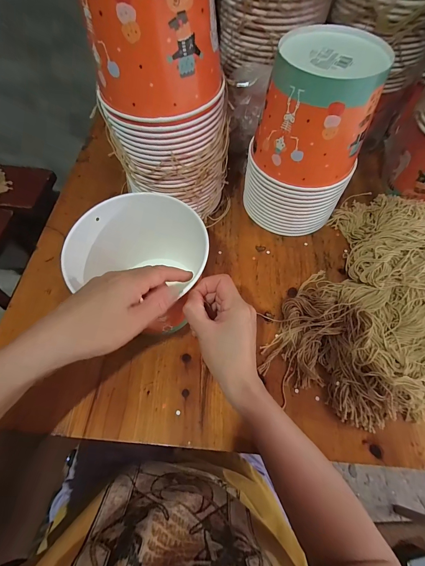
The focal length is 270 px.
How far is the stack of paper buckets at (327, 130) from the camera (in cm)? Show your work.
Endpoints: (343, 25), (271, 232)
Real span ≈ 32.2 cm
Span in the image = √((343 − 271)² + (232 − 25)²) = 219 px
Distance from the camera = focal length × real span / span in the image = 270 × 32.2 / 219 = 39.7 cm
